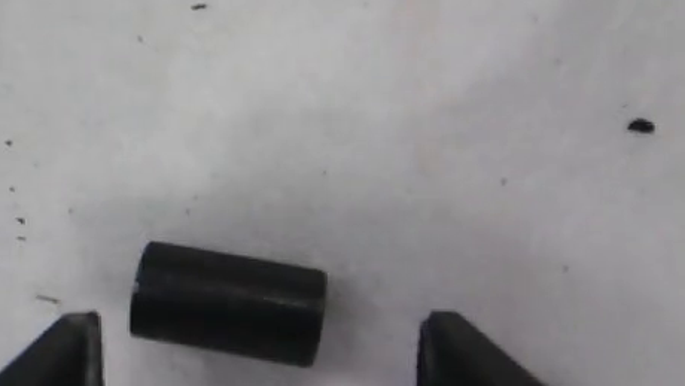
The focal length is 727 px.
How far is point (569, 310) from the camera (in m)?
0.142
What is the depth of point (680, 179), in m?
0.136
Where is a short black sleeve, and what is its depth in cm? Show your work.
Location: (230, 304)
Opposite edges: (134, 286), (322, 320)
Span in pixels = √((322 − 134)² + (320 − 286)²) = 191 px
Actual span ≈ 3.5 cm
Depth = focal length × actual span / span in pixels = 727 × 3.5 / 191 = 13.3 cm
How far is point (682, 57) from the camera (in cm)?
13.2
